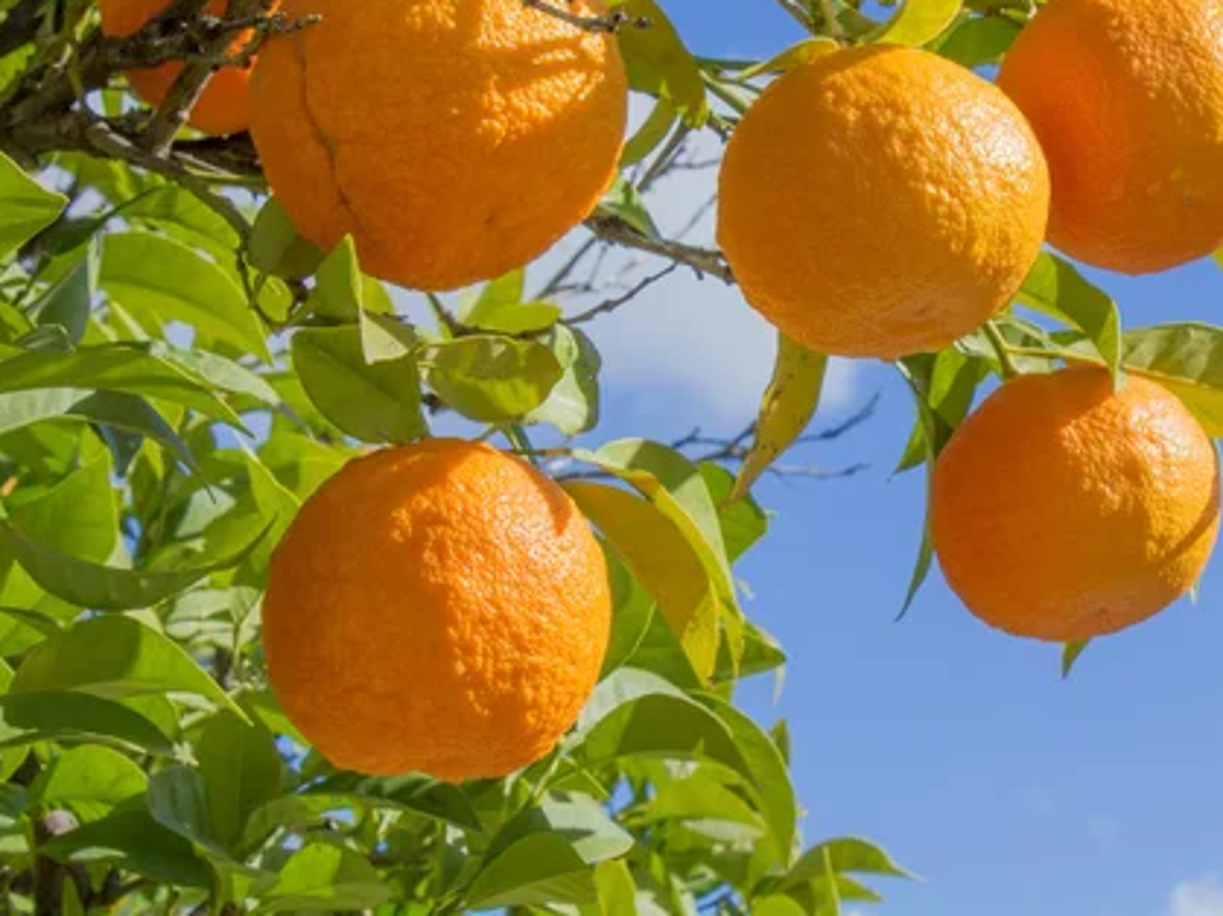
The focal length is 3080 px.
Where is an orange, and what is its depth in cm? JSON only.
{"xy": [436, 106], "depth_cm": 63.5}
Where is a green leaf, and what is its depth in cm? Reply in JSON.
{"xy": [121, 579], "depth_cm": 70.1}
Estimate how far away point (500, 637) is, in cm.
65.6
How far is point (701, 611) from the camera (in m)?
0.711
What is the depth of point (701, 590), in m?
0.710
